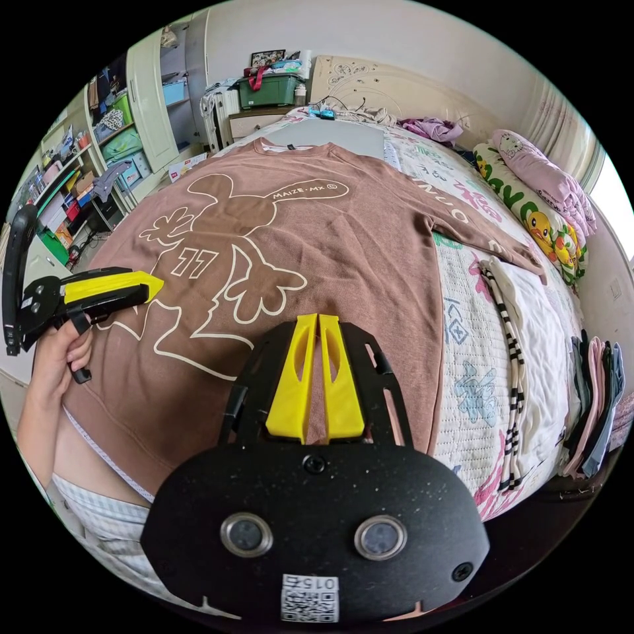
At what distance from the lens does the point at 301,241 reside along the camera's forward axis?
0.935ft

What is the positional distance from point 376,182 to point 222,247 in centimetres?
42.7

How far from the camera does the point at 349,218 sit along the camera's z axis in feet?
1.06

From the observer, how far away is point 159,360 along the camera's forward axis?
0.620ft

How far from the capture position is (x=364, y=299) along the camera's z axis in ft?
0.83

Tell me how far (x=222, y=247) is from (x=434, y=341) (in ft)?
1.19

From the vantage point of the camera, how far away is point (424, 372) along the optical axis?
22.2cm

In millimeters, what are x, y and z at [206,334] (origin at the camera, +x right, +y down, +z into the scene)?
(-141, 16, 211)

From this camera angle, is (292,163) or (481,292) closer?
(481,292)

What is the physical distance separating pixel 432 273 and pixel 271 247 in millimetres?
281

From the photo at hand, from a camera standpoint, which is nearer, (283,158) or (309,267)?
(309,267)

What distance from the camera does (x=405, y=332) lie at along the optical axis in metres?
0.24

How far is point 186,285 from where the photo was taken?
0.777 ft

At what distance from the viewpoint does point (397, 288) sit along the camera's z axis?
10.59 inches

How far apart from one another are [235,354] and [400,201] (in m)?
0.48

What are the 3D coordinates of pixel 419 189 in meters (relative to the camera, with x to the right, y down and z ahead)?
(0.308, -0.400, 0.430)

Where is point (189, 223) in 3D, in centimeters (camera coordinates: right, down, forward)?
(-26.2, -20.1, 29.7)

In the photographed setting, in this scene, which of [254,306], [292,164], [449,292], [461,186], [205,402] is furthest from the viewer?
[461,186]

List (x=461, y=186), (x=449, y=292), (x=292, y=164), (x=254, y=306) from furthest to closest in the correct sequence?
(x=461, y=186), (x=292, y=164), (x=449, y=292), (x=254, y=306)

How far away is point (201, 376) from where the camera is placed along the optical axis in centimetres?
19.0

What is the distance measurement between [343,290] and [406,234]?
20.8cm

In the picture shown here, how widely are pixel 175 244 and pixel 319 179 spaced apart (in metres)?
0.36

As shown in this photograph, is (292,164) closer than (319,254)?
No
